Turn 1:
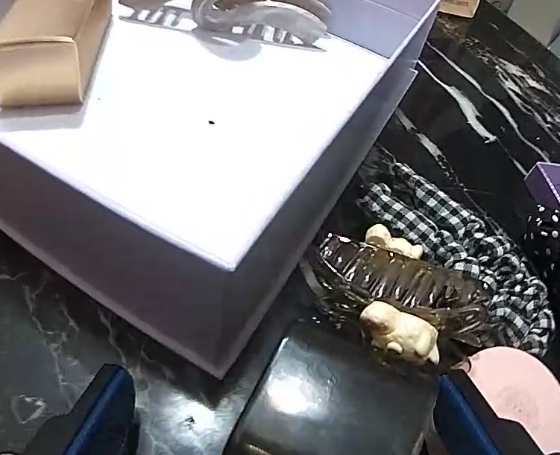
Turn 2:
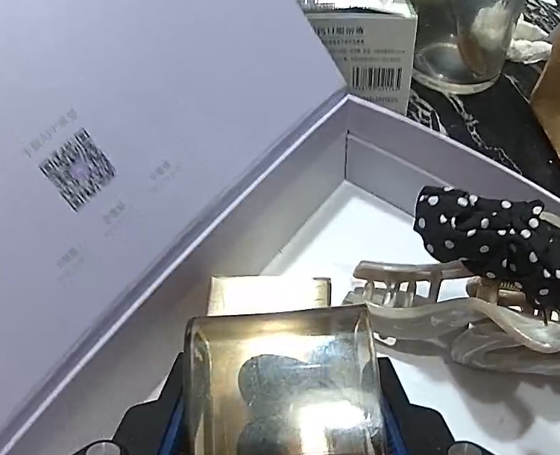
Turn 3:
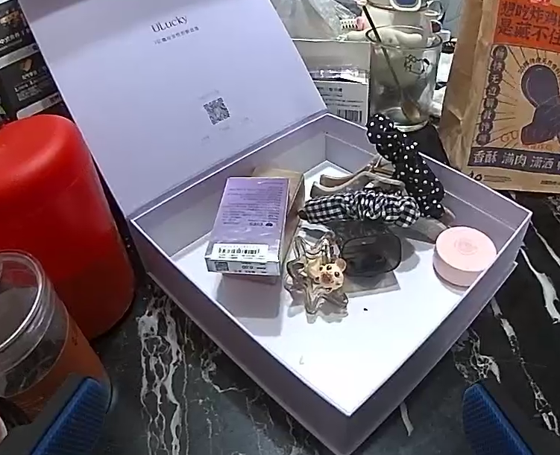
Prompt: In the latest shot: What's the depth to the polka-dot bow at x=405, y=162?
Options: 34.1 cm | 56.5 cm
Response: 34.1 cm

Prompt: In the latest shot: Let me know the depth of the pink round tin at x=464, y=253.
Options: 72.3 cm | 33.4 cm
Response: 33.4 cm

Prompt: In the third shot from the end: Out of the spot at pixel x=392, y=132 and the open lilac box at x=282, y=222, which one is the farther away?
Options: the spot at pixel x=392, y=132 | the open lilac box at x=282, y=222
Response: the spot at pixel x=392, y=132

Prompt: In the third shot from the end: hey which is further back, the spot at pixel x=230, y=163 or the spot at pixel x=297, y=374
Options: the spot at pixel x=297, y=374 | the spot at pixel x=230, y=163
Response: the spot at pixel x=230, y=163

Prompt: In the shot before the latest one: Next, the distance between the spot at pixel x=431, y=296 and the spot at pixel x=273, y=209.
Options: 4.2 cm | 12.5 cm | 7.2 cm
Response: 7.2 cm

